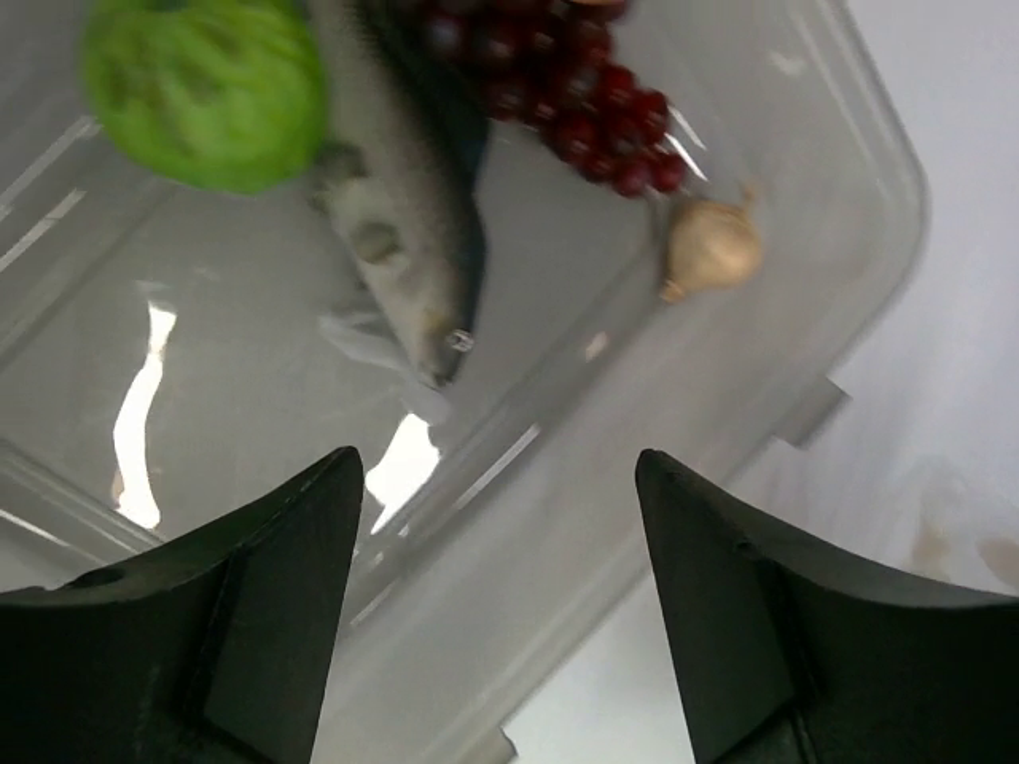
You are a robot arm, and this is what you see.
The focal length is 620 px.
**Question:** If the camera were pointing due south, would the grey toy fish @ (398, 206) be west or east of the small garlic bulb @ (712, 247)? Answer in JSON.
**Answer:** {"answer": "east"}

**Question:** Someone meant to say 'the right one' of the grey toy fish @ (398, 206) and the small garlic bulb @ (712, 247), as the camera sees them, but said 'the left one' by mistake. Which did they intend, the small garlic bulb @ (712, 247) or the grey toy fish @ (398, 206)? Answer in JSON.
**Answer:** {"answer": "the small garlic bulb"}

